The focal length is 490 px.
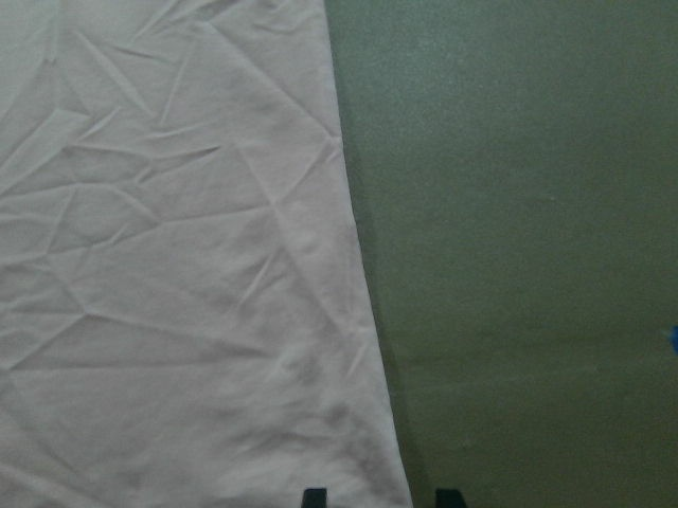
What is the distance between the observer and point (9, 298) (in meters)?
0.179

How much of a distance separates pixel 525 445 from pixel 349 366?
6.3 cm

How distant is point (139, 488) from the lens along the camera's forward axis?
0.162 metres

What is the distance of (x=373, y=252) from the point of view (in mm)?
177

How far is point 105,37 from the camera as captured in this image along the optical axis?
0.204 meters

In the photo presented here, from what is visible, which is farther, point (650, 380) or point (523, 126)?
point (523, 126)

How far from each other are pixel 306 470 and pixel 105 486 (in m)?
0.068

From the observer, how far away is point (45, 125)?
196 mm

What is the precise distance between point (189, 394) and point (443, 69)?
154 millimetres

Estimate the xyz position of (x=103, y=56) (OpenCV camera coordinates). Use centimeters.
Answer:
(-9.8, -8.1, 20.2)

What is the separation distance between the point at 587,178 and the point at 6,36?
24.3cm

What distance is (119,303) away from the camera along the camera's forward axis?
0.177 m

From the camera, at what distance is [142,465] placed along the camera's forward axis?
0.536 ft

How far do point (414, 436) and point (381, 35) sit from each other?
0.503 feet

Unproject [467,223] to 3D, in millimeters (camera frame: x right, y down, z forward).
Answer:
(46, -10, 178)

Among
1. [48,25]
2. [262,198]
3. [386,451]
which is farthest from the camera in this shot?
[48,25]

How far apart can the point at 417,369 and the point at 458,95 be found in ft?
0.346

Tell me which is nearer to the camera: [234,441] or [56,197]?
[234,441]

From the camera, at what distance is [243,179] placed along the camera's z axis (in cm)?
18.6

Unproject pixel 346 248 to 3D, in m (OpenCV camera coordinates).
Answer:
(0.002, -0.002, 0.177)

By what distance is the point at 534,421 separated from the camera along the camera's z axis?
6.33 inches

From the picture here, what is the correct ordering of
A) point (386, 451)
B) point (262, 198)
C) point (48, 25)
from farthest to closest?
point (48, 25)
point (262, 198)
point (386, 451)
